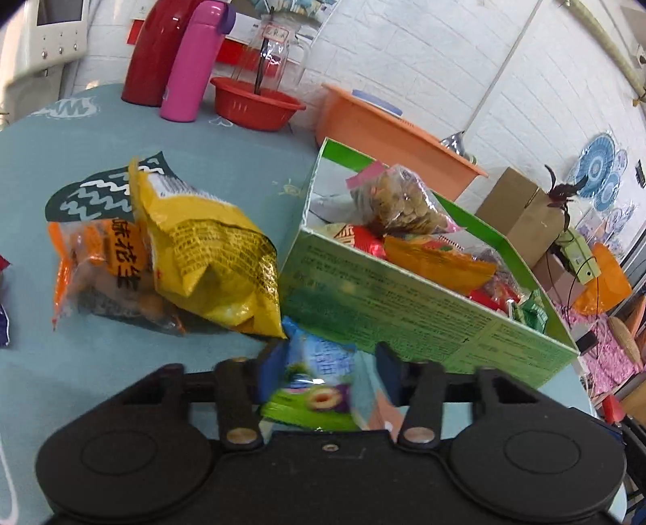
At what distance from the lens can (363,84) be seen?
55.8 centimetres

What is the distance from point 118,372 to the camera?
11.2 centimetres

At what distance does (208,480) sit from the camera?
0.148 ft

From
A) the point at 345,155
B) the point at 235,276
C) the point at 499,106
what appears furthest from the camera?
the point at 499,106

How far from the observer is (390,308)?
0.169 meters

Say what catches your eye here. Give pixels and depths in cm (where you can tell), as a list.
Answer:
- small green-and-blue foil snack packet (310,388)
- crumpled yellow bag (214,262): 11.1 cm
- open green cardboard box (423,315): 17.1 cm
- orange packet (101,262): 10.2 cm

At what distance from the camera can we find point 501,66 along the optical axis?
538mm

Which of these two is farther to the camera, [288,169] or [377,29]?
[377,29]

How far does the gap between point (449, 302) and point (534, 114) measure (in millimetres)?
864

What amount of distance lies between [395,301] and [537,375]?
0.181 m

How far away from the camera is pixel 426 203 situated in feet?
0.682

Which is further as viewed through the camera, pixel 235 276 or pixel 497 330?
pixel 497 330

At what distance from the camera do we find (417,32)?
47.7 cm

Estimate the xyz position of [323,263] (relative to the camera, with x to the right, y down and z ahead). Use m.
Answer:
(-0.004, -0.007, 0.151)

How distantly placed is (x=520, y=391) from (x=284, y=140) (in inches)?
19.59

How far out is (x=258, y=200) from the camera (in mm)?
283

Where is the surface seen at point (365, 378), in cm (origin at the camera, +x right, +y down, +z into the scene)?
(2.1, 6.3, 18.0)

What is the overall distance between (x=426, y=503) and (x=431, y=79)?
0.755 metres
